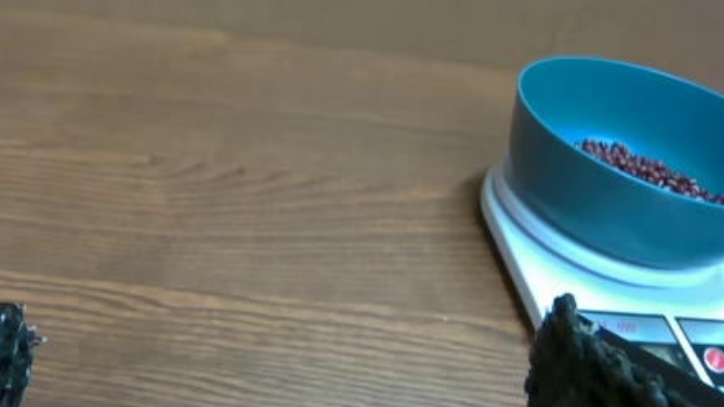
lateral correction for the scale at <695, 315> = right
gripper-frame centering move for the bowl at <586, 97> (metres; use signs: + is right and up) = [0.22, -0.07]
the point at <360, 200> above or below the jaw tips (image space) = above
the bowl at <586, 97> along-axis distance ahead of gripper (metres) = 0.30
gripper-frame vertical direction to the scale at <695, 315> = down
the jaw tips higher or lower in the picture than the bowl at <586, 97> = lower
